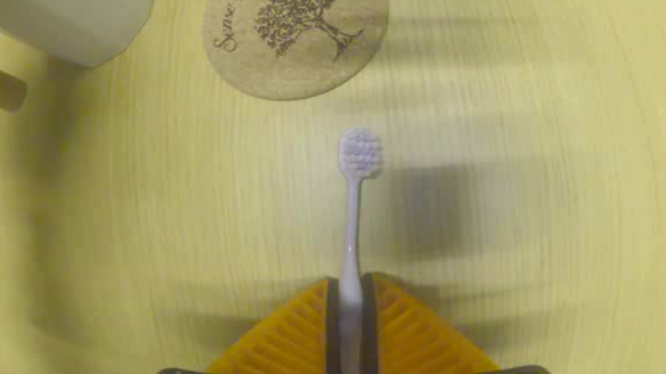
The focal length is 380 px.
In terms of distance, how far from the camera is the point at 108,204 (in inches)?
6.72

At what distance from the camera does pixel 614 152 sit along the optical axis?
134 mm

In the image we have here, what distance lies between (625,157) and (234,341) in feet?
0.694

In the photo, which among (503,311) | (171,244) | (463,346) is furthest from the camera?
(171,244)

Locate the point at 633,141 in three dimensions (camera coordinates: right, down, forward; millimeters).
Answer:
(145, -18, 132)

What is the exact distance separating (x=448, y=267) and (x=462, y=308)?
23 mm

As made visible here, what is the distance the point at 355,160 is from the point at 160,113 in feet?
0.335

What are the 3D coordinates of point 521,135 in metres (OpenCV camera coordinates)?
(0.082, -0.023, 0.142)

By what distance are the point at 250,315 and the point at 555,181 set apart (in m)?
0.153

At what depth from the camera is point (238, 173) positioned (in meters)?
0.160

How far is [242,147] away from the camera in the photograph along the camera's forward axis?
0.160 metres

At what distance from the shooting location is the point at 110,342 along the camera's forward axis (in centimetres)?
17.1

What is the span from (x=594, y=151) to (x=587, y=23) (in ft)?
0.250

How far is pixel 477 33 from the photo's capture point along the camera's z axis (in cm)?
14.5

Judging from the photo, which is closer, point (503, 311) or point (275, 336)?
point (275, 336)

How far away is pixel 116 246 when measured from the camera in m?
0.169

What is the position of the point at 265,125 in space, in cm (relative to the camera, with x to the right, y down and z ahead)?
(-3.0, -3.0, 15.8)

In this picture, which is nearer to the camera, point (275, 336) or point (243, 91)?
point (275, 336)

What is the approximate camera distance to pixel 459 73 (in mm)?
146

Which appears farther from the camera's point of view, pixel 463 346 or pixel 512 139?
pixel 512 139

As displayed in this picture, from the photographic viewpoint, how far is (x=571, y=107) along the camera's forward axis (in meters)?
0.138

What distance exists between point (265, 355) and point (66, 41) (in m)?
0.178

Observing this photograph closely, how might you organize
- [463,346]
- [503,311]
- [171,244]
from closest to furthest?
[463,346], [503,311], [171,244]
